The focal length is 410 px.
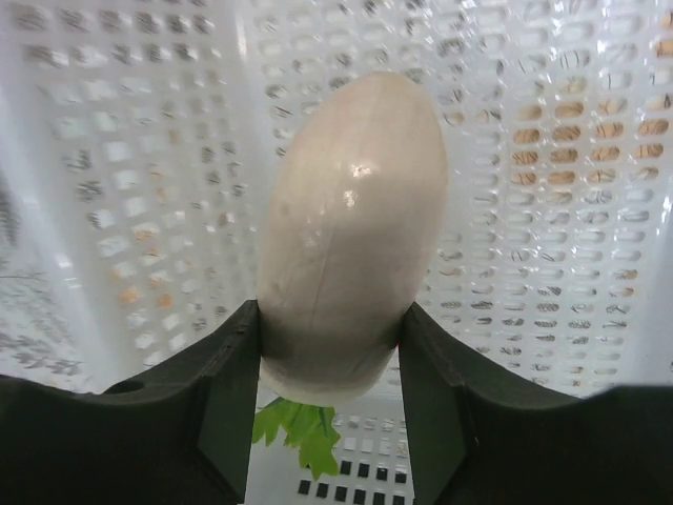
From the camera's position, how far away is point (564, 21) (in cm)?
15.8

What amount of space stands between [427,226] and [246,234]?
0.404 feet

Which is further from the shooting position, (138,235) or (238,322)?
(138,235)

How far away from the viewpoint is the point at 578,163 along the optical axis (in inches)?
6.98

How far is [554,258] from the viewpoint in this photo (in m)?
0.20

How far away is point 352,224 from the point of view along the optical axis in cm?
11.0

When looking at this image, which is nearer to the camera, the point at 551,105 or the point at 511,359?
the point at 551,105

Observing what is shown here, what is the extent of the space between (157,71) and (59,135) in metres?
0.05

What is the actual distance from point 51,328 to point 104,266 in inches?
8.92

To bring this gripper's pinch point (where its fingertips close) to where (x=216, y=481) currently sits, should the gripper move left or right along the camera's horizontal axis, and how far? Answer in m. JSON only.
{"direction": "left", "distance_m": 0.022}

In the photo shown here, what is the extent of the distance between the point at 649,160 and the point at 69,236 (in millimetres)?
225

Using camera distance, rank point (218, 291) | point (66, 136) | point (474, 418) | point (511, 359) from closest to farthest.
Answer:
point (474, 418) → point (66, 136) → point (218, 291) → point (511, 359)

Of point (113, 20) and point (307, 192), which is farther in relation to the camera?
point (113, 20)

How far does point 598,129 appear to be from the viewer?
0.17 metres

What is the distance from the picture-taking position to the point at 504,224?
0.20 m

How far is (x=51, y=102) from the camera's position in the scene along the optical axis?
0.13 metres

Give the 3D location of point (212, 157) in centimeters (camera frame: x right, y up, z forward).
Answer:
(-5.8, 4.6, 19.1)

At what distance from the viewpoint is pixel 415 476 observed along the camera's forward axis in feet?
0.36

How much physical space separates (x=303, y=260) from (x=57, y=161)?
86 millimetres

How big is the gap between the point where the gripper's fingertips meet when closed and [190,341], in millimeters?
82

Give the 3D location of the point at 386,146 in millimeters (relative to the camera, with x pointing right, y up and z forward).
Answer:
(13, 29, 109)

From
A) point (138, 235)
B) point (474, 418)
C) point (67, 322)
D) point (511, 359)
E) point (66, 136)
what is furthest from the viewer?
point (67, 322)

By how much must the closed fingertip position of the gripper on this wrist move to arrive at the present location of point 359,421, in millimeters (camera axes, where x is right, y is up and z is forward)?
(15, -80, 99)

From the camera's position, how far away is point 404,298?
12.8 cm

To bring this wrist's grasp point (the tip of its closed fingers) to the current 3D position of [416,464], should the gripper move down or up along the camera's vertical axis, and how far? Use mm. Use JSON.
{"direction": "down", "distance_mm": 35}

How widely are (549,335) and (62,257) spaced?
8.75 inches

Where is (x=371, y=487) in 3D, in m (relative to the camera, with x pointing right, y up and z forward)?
(0.019, -0.125, 0.223)
